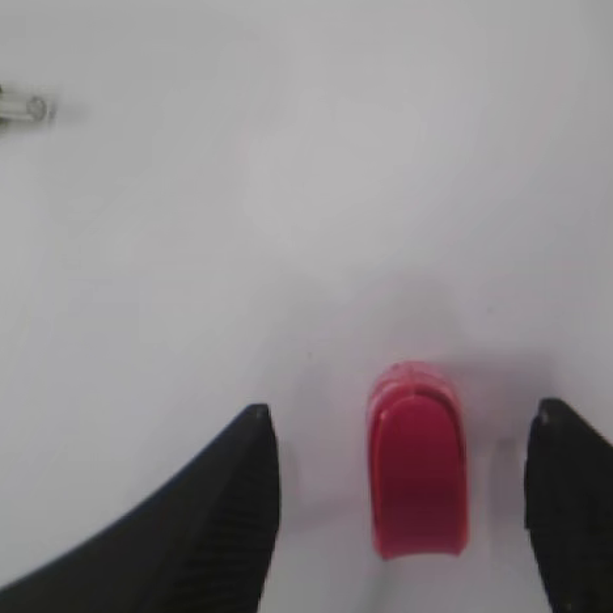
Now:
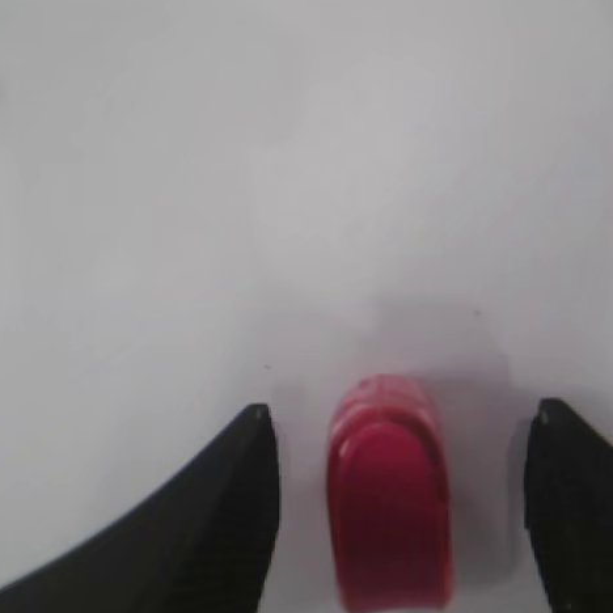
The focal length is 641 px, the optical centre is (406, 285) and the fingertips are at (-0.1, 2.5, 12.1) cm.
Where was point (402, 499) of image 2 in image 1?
[430, 459]
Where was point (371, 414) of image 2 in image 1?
[404, 390]
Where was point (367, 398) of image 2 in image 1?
[399, 378]
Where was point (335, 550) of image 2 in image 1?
[374, 501]
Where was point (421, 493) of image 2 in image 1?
[445, 453]
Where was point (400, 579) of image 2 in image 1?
[425, 528]
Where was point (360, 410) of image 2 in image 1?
[395, 387]
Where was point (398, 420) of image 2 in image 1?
[427, 395]
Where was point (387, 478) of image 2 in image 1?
[417, 442]
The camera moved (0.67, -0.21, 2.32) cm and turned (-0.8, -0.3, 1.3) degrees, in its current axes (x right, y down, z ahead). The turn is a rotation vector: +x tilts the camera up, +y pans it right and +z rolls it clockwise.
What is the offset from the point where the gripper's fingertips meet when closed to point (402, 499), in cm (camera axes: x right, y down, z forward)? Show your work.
In image 1: (430, 459)
Lens distortion: small
Corrected for the turn = (430, 459) rotated by (0.8, 0.3, -1.3) degrees = (437, 449)
Disparity in y = 449 - 499 = -50 px
Pixels from centre = 449 - 285 = 164 px
Depth = (focal length * move down - pixels from centre * move ahead) / disparity = (641 * (-0.21) - 164 * 2.32) / (-50) = (-134.61 - 380.48) / (-50) = -515.09 / (-50) = 10.3 cm
Right of the camera = (x - centre x) * depth / focal length = (402 - 406) * 10.3 / 641 = -0.1 cm
Down from the camera = (y - centre y) * depth / focal length = (499 - 285) * 10.3 / 641 = 3.4 cm
Offset = (right, down, depth) - fingertips = (-0.1, 3.4, 10.3) - (-0.1, 2.5, 12.1) = (0.0, 0.9, -1.8) cm
Between the fingers? yes
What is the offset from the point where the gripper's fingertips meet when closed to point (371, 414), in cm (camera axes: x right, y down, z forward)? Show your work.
In image 1: (404, 390)
Lens distortion: small
Corrected for the turn = (404, 390) rotated by (0.8, 0.3, -1.3) degrees = (410, 381)
Disparity in x = 410 - 371 = 39 px
Pixels from centre = 410 - 406 = 4 px
Depth = (focal length * move right - pixels from centre * move ahead) / disparity = (641 * 0.67 - 4 * 2.32) / 39 = (429.47 - 9.28) / 39 = 420.19 / 39 = 10.8 cm
Right of the camera = (x - centre x) * depth / focal length = (371 - 406) * 10.8 / 641 = -0.6 cm
Down from the camera = (y - centre y) * depth / focal length = (414 - 285) * 10.8 / 641 = 2.2 cm
Offset = (right, down, depth) - fingertips = (-0.6, 2.2, 10.8) - (-0.1, 2.5, 12.1) = (-0.5, -0.3, -1.3) cm
Between the fingers? yes
